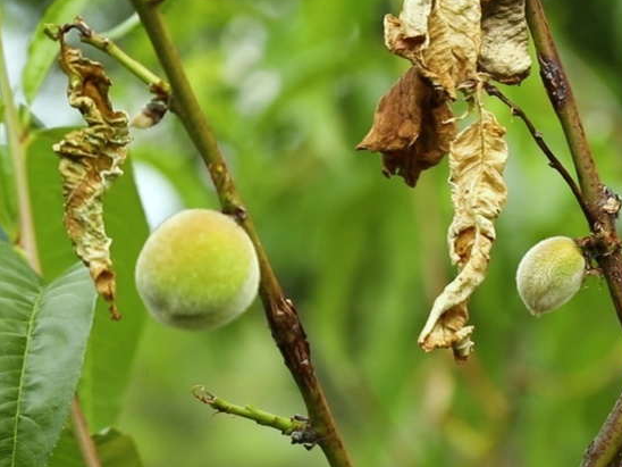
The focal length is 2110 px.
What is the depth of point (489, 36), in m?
0.506
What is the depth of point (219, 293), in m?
0.509
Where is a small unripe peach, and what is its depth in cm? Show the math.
Location: (198, 269)
Edge pixels: (141, 295), (253, 247)
Apparent span = sqrt((253 - 141)^2 + (295 - 247)^2) = 122 px
True span ≈ 3.0 cm
Distance = focal length * true span / apparent span = 2110 * 3.0 / 122 = 51.9 cm
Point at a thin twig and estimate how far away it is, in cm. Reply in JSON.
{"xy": [193, 128], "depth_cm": 50.0}
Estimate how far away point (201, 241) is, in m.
0.506
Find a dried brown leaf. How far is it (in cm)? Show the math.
Location: (91, 165)
Edge pixels: (77, 48), (115, 319)
Apparent span = sqrt((115 - 77)^2 + (319 - 48)^2) = 274 px
True span ≈ 6.6 cm
Distance = focal length * true span / apparent span = 2110 * 6.6 / 274 = 50.8 cm
